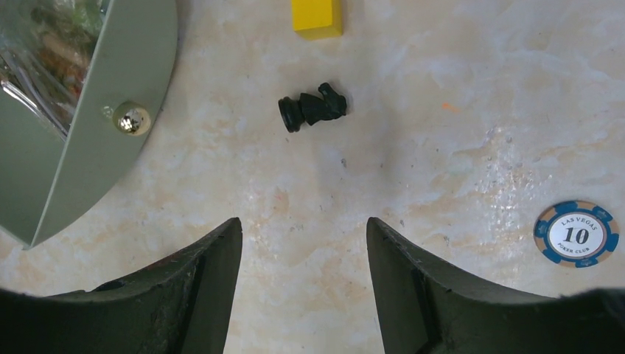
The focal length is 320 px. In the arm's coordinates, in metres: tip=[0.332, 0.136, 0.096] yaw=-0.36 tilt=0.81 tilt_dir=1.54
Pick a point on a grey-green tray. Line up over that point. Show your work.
Grey-green tray: pixel (59, 173)
Going straight down, the gripper lands at: (342, 195)
Error right in the image ≈ -0.161 m
Error up in the image ≈ 0.017 m
Image right, in the arm's axes = (cos(yaw), sin(yaw)) = (cos(-0.36), sin(-0.36)) = (0.936, -0.352)
Image up, in the arm's axes = (-sin(yaw), cos(yaw)) = (0.352, 0.936)
Move = error right · image right + error up · image up = -0.161 · (0.936, -0.352) + 0.017 · (0.352, 0.936) = (-0.145, 0.073) m
New position = tip + move = (0.332, 0.136) + (-0.145, 0.073) = (0.187, 0.209) m
Distance to move = √((-0.145)² + 0.073²) = 0.162 m
Lined up to begin with (within 0.02 m)? 0.162 ≥ 0.02, so no
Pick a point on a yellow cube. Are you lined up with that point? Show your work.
Yellow cube: pixel (318, 21)
Going straight down, the gripper lands at: (342, 195)
Error right in the image ≈ -0.009 m
Error up in the image ≈ 0.108 m
Image right, in the arm's axes = (cos(yaw), sin(yaw)) = (cos(-0.36), sin(-0.36)) = (0.936, -0.352)
Image up, in the arm's axes = (-sin(yaw), cos(yaw)) = (0.352, 0.936)
Move = error right · image right + error up · image up = -0.009 · (0.936, -0.352) + 0.108 · (0.352, 0.936) = (0.030, 0.104) m
New position = tip + move = (0.332, 0.136) + (0.030, 0.104) = (0.362, 0.240) m
Distance to move = √(0.030² + 0.104²) = 0.108 m
Lined up (within 0.02 m)? 0.108 ≥ 0.02, so no
